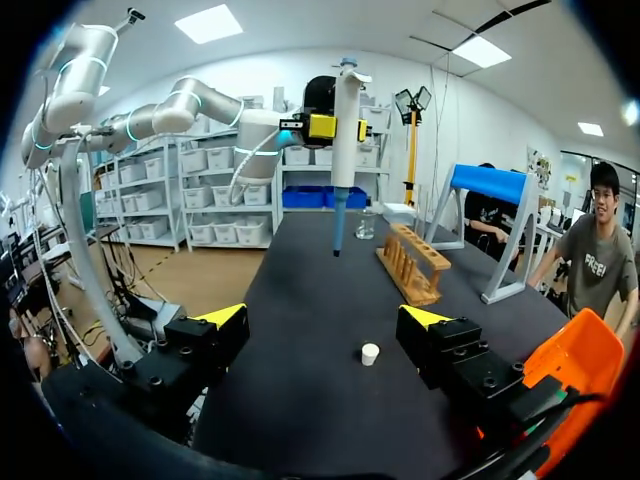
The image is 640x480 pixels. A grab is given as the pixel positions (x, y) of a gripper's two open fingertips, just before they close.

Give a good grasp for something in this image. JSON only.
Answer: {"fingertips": [[352, 356], [383, 361]]}

